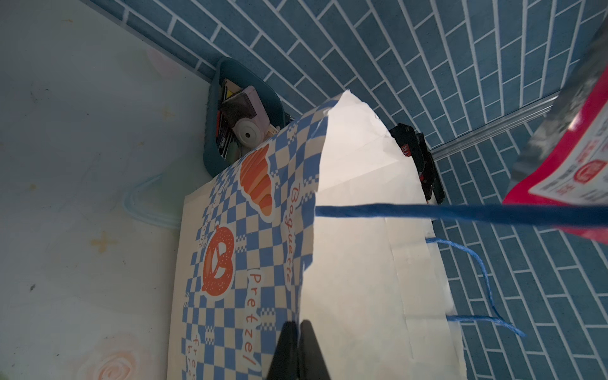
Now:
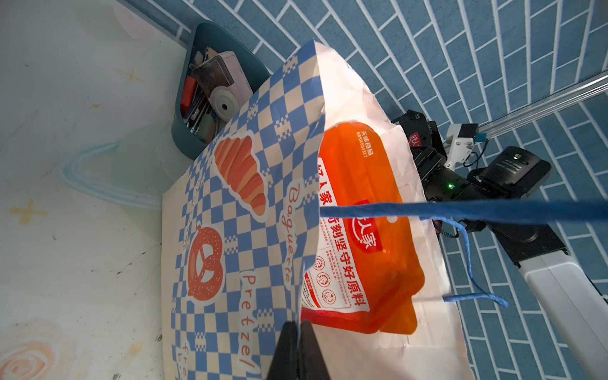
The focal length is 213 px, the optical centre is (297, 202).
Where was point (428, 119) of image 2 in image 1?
[417, 131]
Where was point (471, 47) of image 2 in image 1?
[453, 72]
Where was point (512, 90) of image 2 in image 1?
[488, 105]
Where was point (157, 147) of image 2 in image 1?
[192, 175]
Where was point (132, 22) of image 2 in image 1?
[161, 62]
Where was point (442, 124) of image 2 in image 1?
[429, 134]
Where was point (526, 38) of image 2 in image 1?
[497, 64]
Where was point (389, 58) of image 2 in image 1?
[384, 82]
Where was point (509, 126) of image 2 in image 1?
[487, 135]
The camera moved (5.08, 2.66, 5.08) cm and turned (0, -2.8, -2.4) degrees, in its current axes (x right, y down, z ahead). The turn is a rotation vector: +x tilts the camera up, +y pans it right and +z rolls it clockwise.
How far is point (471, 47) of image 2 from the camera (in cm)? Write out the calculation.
In image 1: (453, 72)
Lens distortion: small, but non-square pixels can throw off triangulation
Estimated depth ≈ 45.1 cm
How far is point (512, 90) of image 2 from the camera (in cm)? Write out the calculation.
In image 1: (488, 105)
Lens distortion: small, but non-square pixels can throw off triangulation
Estimated depth ≈ 54.9 cm
